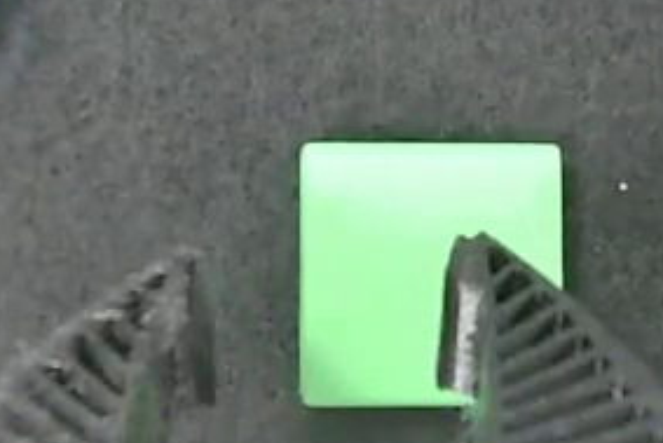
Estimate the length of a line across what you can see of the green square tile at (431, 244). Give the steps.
True size ≈ 3.6 cm
Edge pixels: (431, 141), (431, 406)
Size in pixels = 406 − 141 = 265 px
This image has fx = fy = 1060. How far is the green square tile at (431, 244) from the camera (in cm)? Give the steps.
Depth = focal length × true size / size in pixels = 1060 × 3.6 / 265 = 14.4 cm
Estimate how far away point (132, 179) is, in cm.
15.2
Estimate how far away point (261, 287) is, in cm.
15.1
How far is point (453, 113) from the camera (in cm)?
15.3
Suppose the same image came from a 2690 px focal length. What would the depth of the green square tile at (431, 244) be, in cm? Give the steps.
Depth = focal length × true size / size in pixels = 2690 × 3.6 / 265 = 36.5 cm
